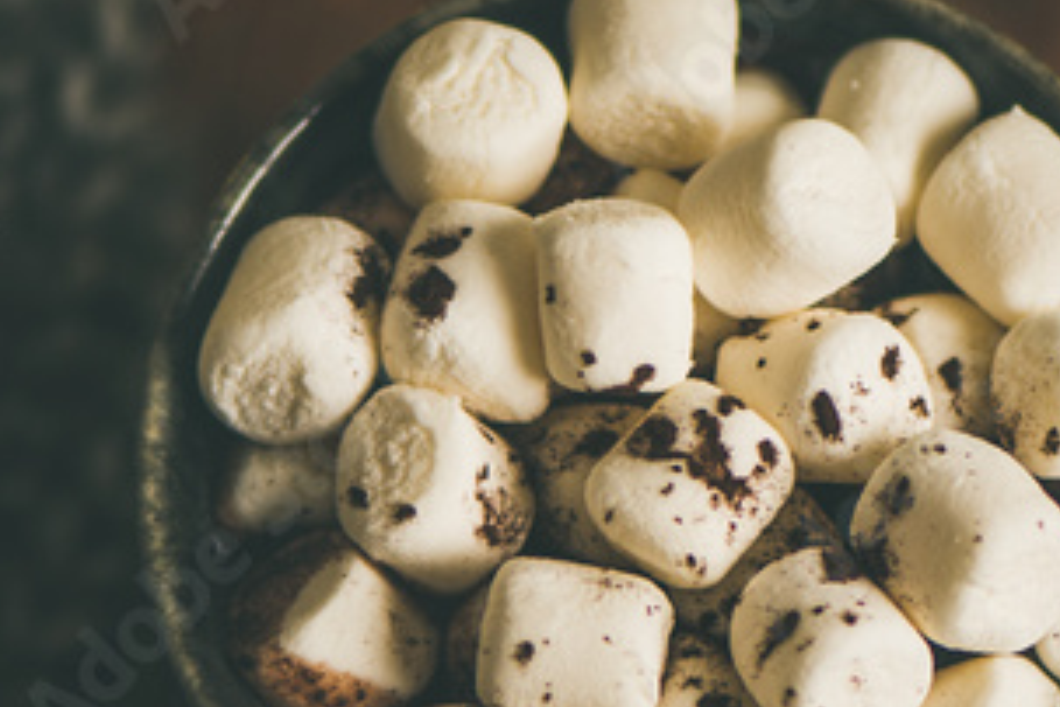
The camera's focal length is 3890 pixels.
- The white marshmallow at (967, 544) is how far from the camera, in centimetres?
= 30.5
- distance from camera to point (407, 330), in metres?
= 0.317
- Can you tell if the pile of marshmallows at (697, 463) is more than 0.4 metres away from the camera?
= no
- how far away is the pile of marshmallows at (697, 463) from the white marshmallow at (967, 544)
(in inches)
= 0.9
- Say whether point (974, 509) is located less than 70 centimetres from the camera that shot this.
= yes
